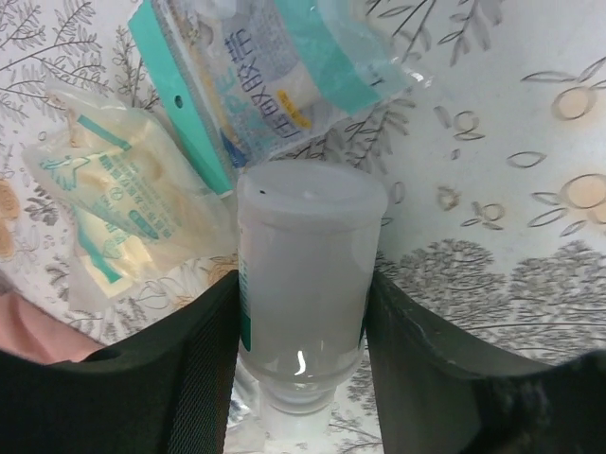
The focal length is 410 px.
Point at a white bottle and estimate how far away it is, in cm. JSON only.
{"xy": [311, 203], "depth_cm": 10.7}
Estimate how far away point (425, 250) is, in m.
0.138
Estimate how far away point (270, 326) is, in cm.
12.2
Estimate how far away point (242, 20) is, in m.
0.119
